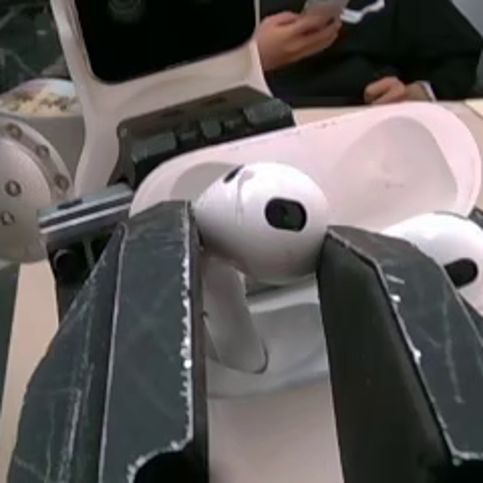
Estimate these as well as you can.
Operator: What's the earbud located at <262, 214>'s width in cm?
Robot: 1.6
Operator: distance camera the earbud located at <262, 214>
(Unit: cm)
Robot: 9.7
